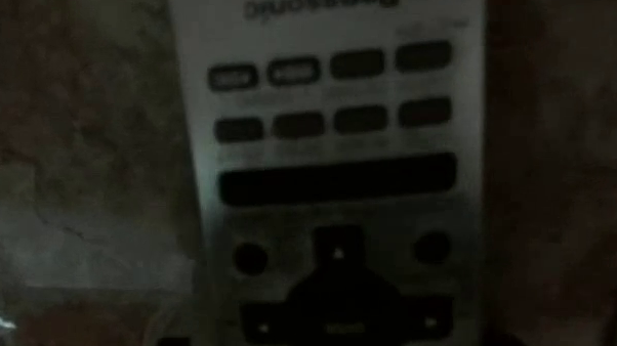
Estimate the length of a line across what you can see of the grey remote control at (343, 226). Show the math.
Physical size ≈ 5.1 cm
Opposite edges: (200, 226), (481, 226)
Size in pixels = 481 - 200 = 281 px
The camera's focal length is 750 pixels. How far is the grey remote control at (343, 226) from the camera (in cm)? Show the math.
Distance from the camera = focal length * physical size / size in pixels = 750 * 5.1 / 281 = 13.6 cm
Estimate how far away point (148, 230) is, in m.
0.18
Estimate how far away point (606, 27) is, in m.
0.14
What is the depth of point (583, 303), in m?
0.17
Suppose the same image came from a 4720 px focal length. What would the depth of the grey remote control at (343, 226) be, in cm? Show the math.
Distance from the camera = focal length * physical size / size in pixels = 4720 * 5.1 / 281 = 85.7 cm
